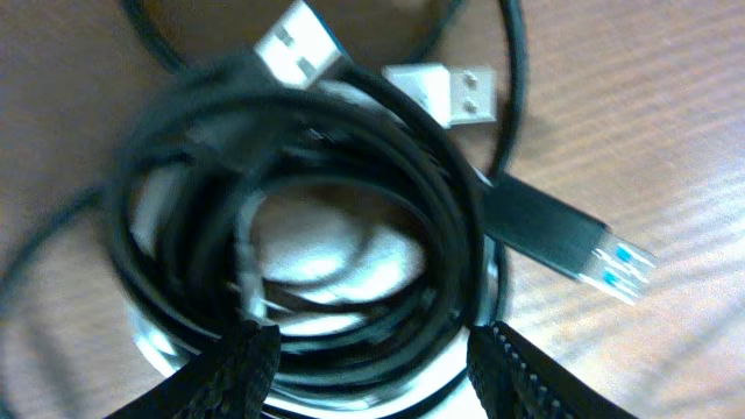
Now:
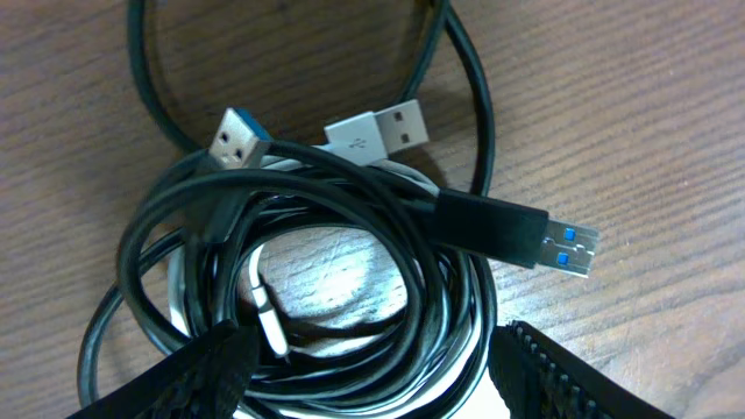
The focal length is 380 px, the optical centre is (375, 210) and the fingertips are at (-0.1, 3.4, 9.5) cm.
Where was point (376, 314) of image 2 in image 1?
[361, 291]
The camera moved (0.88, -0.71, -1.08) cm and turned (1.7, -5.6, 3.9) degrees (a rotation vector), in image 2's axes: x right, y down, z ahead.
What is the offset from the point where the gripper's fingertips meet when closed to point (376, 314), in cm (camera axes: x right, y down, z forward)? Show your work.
In image 1: (361, 291)
Lens distortion: small
Without the rotation = (361, 291) rotated by (-1.7, 5.6, -3.9) degrees = (404, 303)
Parallax in x = 404 − 376 = 28 px
Pixels from centre = 404 − 375 = 29 px
Depth = (focal length × move right − pixels from centre × move ahead) ÷ parallax = (380 × 0.88 − 29 × (-1.08)) ÷ 28 = (334.4 − (-31.32)) ÷ 28 = 365.72 ÷ 28 = 13.1 cm
Right of the camera = (x − centre x) × depth ÷ focal length = (376 − 375) × 13.1 ÷ 380 = 0.0 cm
Down from the camera = (y − centre y) × depth ÷ focal length = (314 − 210) × 13.1 ÷ 380 = 3.6 cm
From the fingertips = (right, down, depth) − fingertips = (0.0, 3.6, 13.1) − (-0.1, 3.4, 9.5) = (0.1, 0.2, 3.6) cm
Would the fingertips close on that exact spot? no
